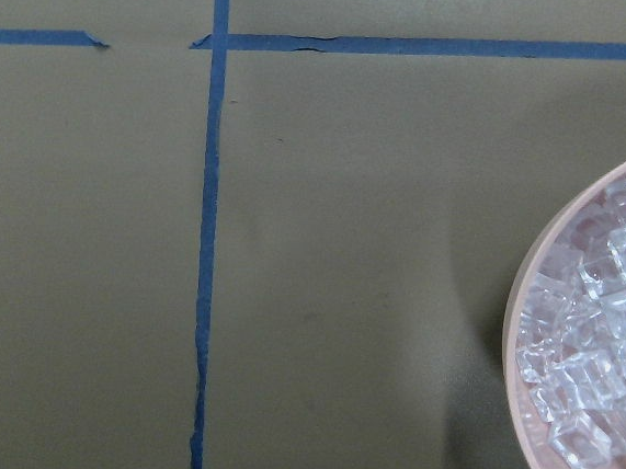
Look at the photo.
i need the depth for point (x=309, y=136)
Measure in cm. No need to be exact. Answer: Approx. 32 cm.
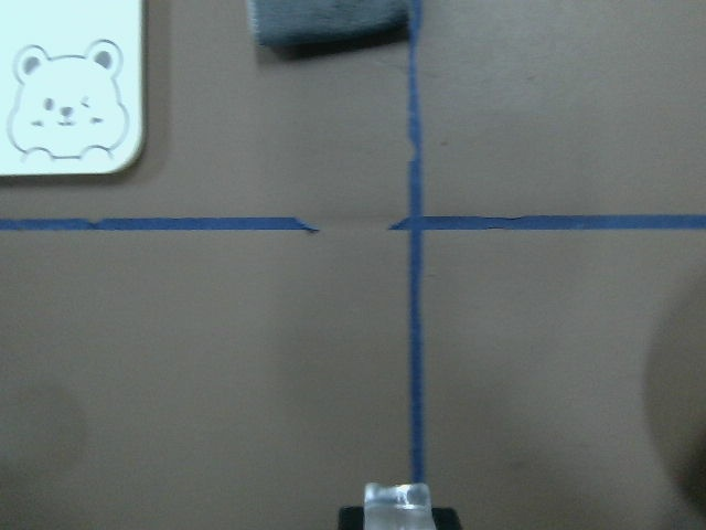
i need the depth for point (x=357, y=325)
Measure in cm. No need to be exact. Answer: Approx. 38 cm.
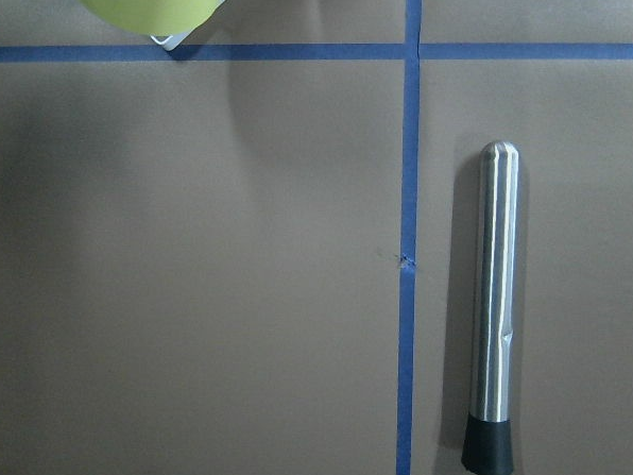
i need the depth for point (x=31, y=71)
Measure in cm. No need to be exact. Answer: Approx. 31 cm.
